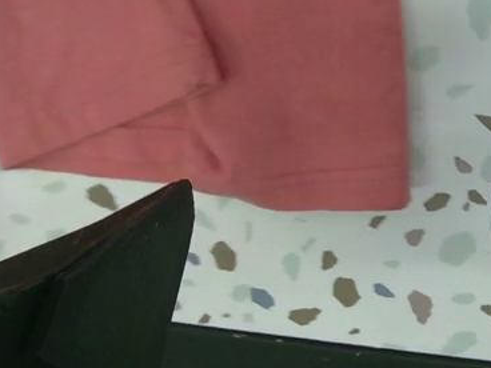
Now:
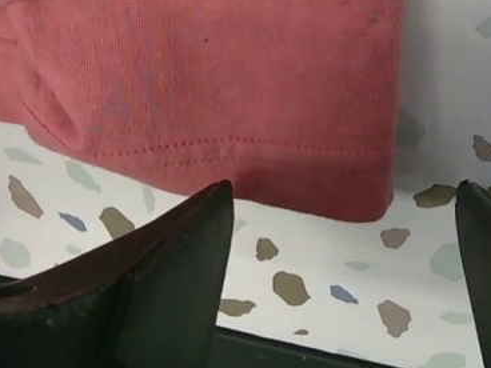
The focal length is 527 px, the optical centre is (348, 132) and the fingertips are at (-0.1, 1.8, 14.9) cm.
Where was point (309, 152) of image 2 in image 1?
[359, 172]
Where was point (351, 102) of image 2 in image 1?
[382, 137]
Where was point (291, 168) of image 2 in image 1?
[348, 184]
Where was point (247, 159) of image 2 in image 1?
[322, 181]
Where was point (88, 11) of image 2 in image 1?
[234, 100]
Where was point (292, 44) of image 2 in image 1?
[347, 108]
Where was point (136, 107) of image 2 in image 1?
[259, 153]
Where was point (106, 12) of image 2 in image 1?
[244, 100]
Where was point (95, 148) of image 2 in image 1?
[234, 179]
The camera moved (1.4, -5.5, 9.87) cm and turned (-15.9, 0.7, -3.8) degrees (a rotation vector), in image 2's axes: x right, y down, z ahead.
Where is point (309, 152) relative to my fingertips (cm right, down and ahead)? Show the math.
Same point in image 1: (359, 172)
Lens distortion: small
Without the rotation = (359, 172) rotated by (15.9, -0.7, 3.8) degrees = (355, 25)
Disparity in y = 25 − 152 = -127 px
Pixels from centre = 25 − 132 = -107 px
Depth = (focal length × move down − pixels from centre × move ahead) ÷ disparity = (527 × (-5.5) − (-107) × 9.87) ÷ (-127) = (-2898.5 − (-1056.09)) ÷ (-127) = -1842.41 ÷ (-127) = 14.5 cm
Right of the camera = (x − centre x) × depth ÷ focal length = (309 − 348) × 14.5 ÷ 527 = -1.1 cm
Down from the camera = (y − centre y) × depth ÷ focal length = (152 − 132) × 14.5 ÷ 527 = 0.6 cm
Offset = (right, down, depth) − fingertips = (-1.1, 0.6, 14.5) − (-0.1, 1.8, 14.9) = (-1.0, -1.2, -0.4) cm
Between the fingers? maybe
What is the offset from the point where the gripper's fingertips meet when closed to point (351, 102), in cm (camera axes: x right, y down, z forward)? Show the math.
Same point in image 1: (382, 137)
Lens distortion: small
Without the rotation = (382, 137) rotated by (15.9, -0.7, 3.8) degrees = (381, -10)
Disparity in y = -10 − 102 = -112 px
Pixels from centre = -10 − 132 = -142 px
Depth = (focal length × move down − pixels from centre × move ahead) ÷ disparity = (527 × (-5.5) − (-142) × 9.87) ÷ (-112) = (-2898.5 − (-1401.54)) ÷ (-112) = -1496.96 ÷ (-112) = 13.4 cm
Right of the camera = (x − centre x) × depth ÷ focal length = (351 − 348) × 13.4 ÷ 527 = 0.1 cm
Down from the camera = (y − centre y) × depth ÷ focal length = (102 − 132) × 13.4 ÷ 527 = -0.8 cm
Offset = (right, down, depth) − fingertips = (0.1, -0.8, 13.4) − (-0.1, 1.8, 14.9) = (0.2, -2.6, -1.5) cm
Between the fingers? no
